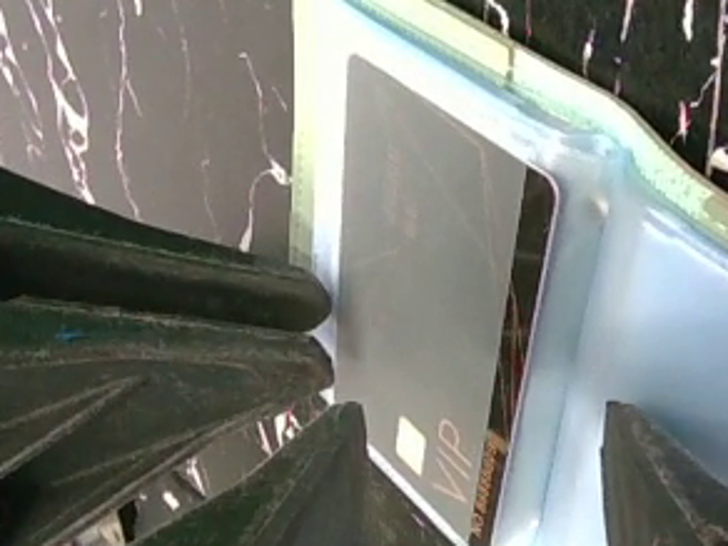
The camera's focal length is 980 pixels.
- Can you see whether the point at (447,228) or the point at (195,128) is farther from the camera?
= point at (195,128)
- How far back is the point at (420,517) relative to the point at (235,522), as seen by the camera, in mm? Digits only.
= 137
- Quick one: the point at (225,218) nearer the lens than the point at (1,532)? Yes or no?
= no
